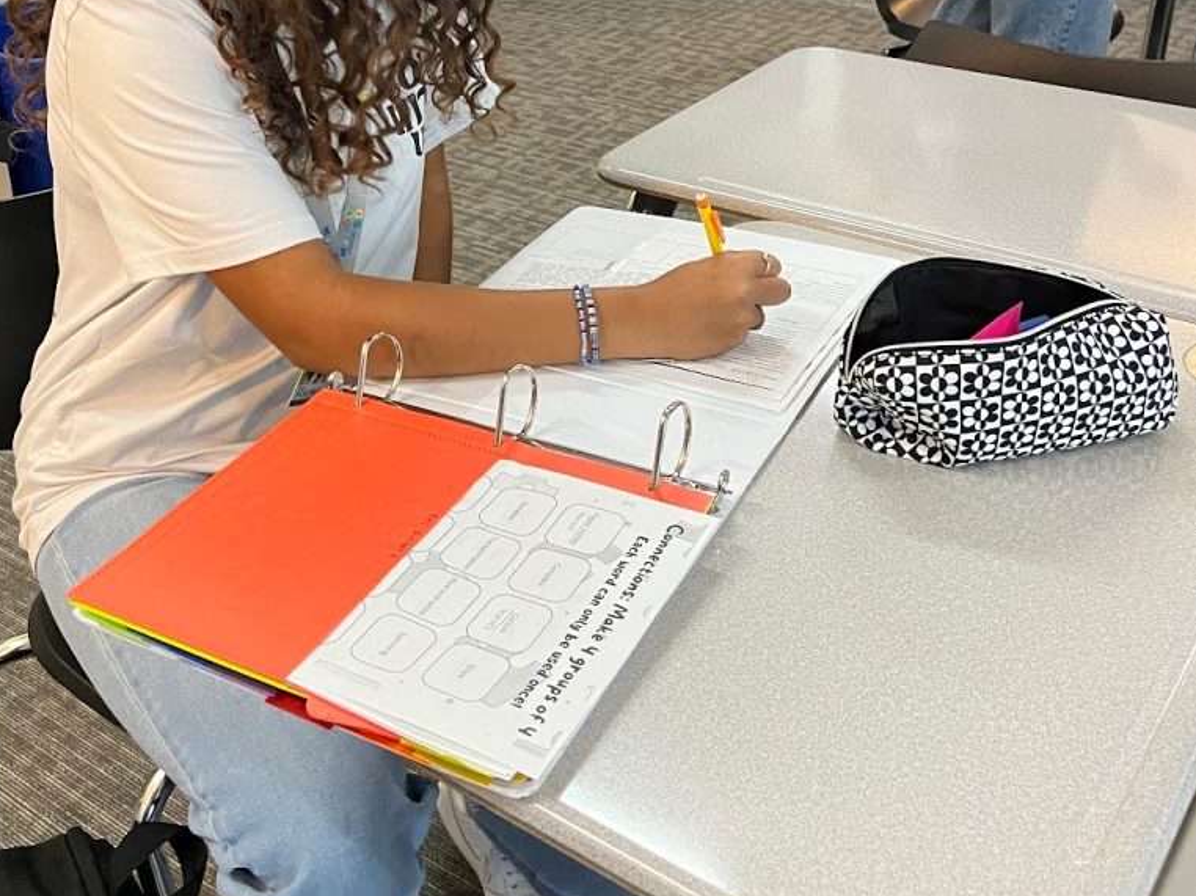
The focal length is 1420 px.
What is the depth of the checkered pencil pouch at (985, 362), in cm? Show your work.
Opposite edges: (843, 342), (1179, 398)
Real size ≈ 22.5 cm
Size in pixels = √((1179 - 843)² + (398 - 342)²) = 341 px
Distance from the camera = focal length × real size / size in pixels = 1420 × 22.5 / 341 = 93.7 cm
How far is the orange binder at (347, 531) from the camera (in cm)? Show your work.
Opposite edges: (74, 599), (713, 502)
Real size ≈ 39.4 cm
Size in pixels = √((713 - 74)² + (599 - 502)²) = 646 px
Distance from the camera = focal length × real size / size in pixels = 1420 × 39.4 / 646 = 86.6 cm
